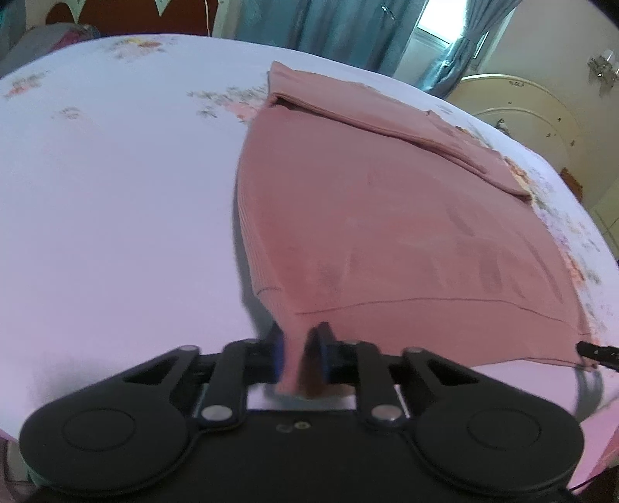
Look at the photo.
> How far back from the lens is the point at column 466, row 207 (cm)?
30.5
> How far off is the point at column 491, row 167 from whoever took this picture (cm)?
45.7
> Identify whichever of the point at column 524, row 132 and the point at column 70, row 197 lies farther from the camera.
point at column 524, row 132
